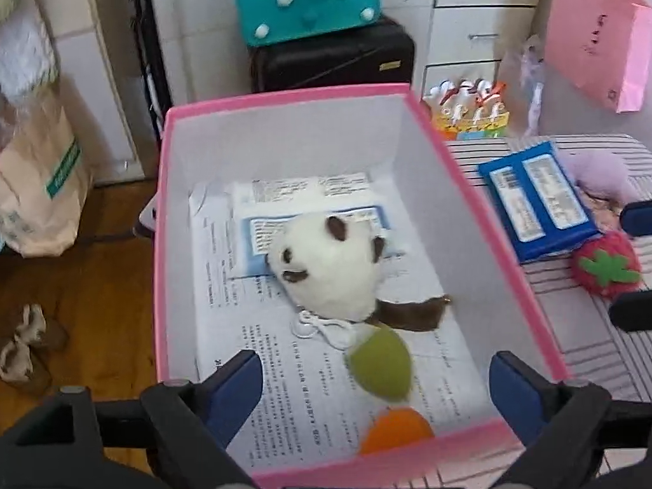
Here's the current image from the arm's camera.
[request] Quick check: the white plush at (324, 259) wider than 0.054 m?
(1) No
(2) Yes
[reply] 2
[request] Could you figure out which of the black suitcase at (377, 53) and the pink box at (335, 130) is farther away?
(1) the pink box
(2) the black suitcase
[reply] 2
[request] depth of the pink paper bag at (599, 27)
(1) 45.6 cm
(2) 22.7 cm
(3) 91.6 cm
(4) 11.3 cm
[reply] 3
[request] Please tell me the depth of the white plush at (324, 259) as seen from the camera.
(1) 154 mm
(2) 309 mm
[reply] 2
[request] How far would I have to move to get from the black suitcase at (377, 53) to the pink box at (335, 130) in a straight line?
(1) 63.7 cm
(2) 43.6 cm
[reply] 1
